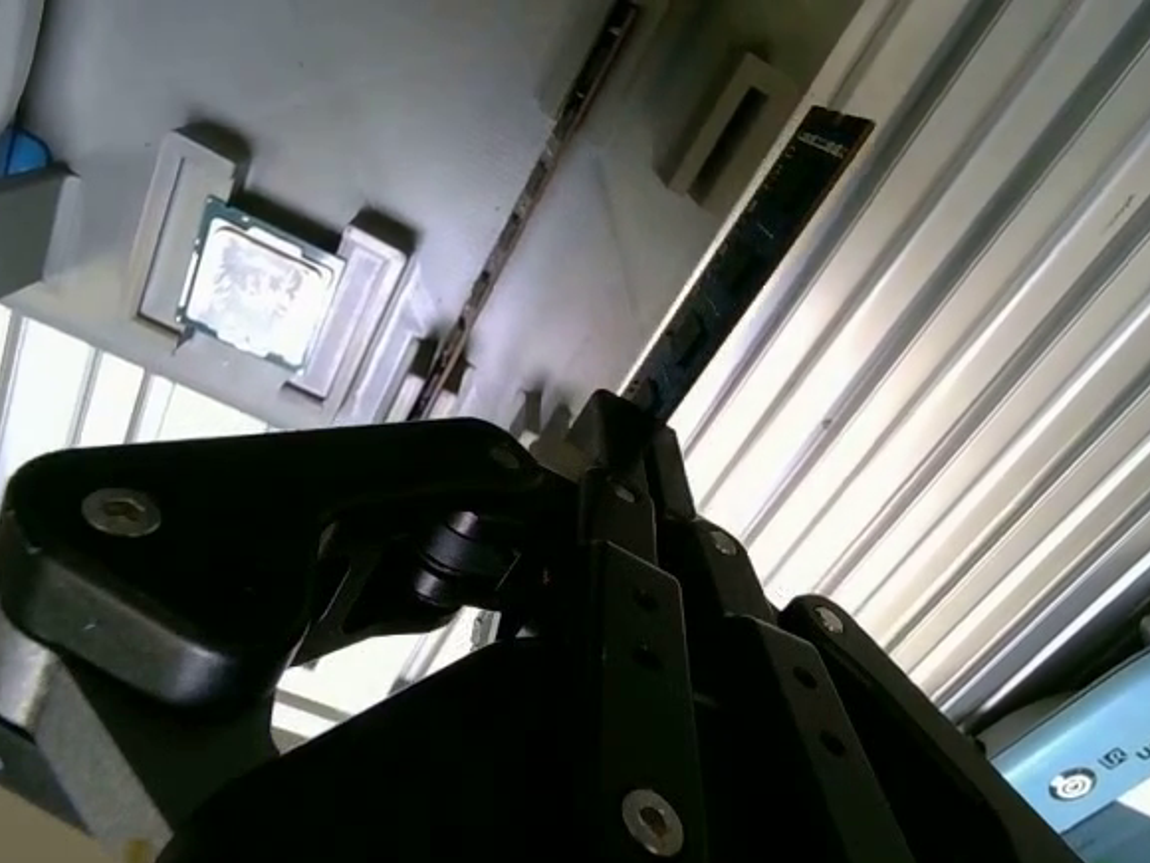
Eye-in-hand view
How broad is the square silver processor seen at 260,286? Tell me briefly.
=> 37 millimetres wide.
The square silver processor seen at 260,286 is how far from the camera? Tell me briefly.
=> It's about 211 millimetres away.
